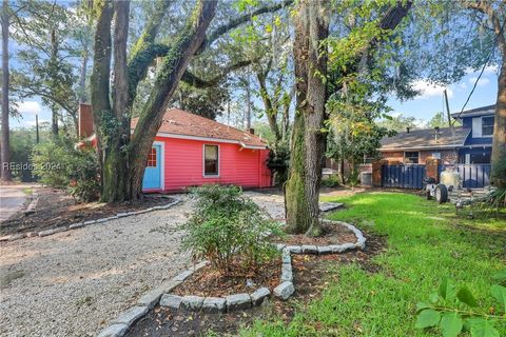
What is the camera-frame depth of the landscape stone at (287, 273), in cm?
269.9
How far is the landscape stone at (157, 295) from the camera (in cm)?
243.8
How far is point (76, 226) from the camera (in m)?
5.260
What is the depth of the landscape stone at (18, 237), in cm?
473.8
